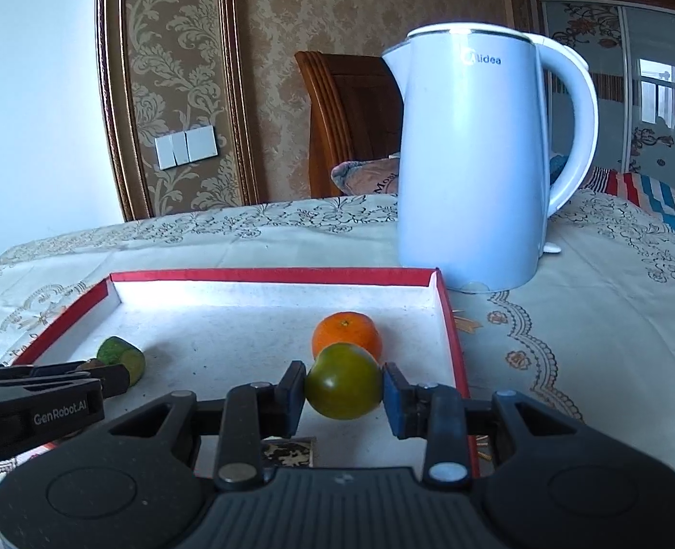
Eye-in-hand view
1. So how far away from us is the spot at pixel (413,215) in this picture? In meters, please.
I'd estimate 0.323 m.
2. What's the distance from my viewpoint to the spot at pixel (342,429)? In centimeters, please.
Maybe 18.5 cm.
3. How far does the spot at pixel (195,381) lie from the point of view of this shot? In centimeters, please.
The depth is 22.5 cm.
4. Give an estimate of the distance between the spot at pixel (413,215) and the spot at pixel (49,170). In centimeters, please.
About 95.2 cm, straight-line.
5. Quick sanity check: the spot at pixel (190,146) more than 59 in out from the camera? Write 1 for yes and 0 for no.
0
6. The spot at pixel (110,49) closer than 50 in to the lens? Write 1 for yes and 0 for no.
1
